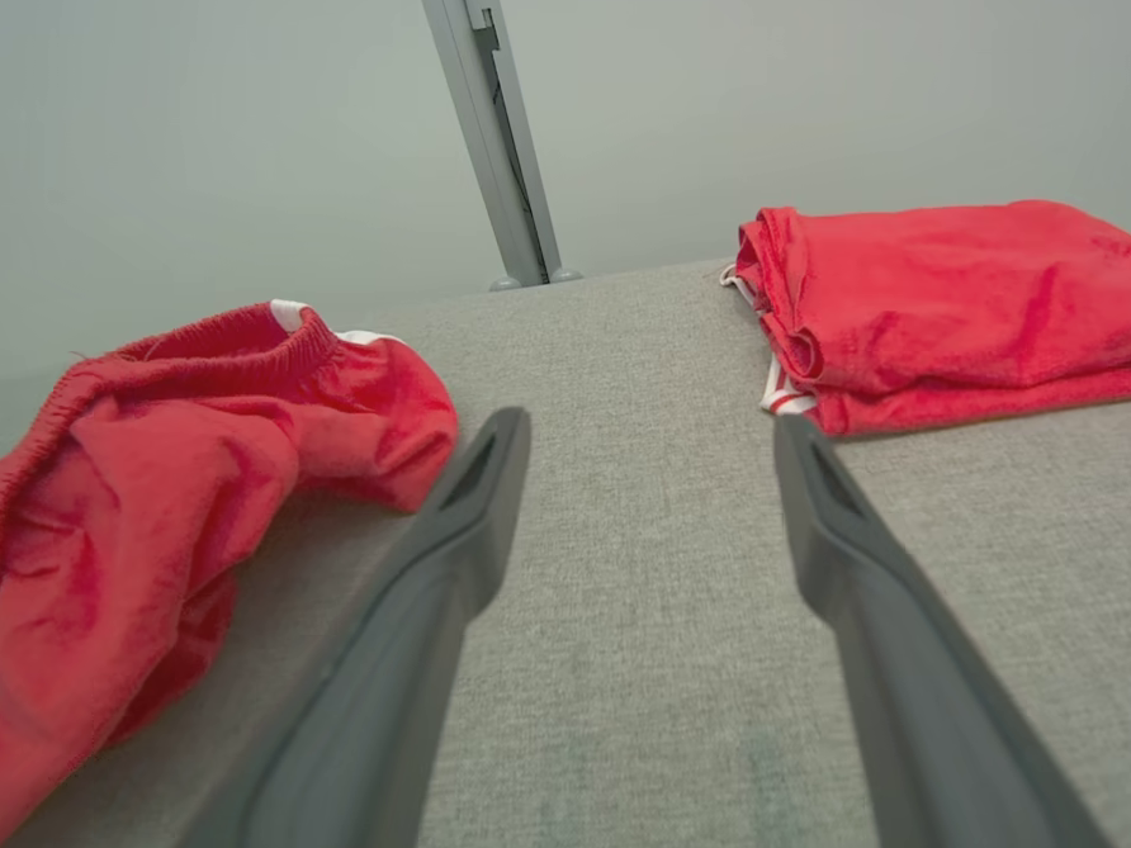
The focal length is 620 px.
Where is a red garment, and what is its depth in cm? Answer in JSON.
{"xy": [45, 590], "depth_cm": 14.4}
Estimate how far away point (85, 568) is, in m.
0.15
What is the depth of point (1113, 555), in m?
0.18
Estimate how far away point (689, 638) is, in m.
0.18
